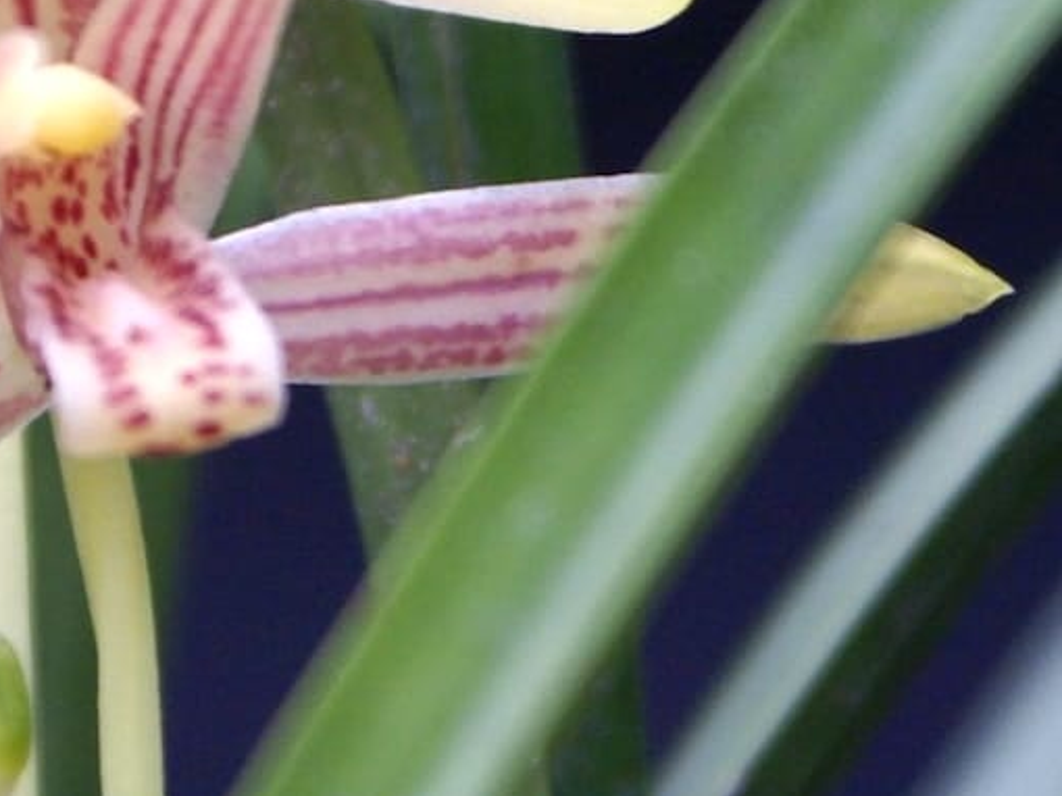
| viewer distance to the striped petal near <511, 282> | 6.4 inches |
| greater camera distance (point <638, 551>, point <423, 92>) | point <423, 92> |
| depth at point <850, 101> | 5.5 inches |
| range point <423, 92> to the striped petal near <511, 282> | 0.6 inches |
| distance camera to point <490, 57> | 6.9 inches |
